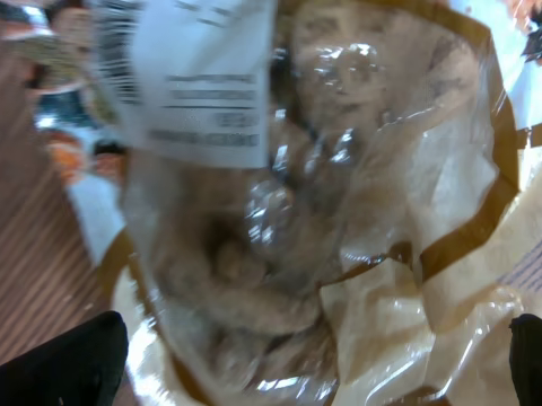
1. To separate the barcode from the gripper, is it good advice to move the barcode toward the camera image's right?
No
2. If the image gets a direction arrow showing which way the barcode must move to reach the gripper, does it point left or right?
Right
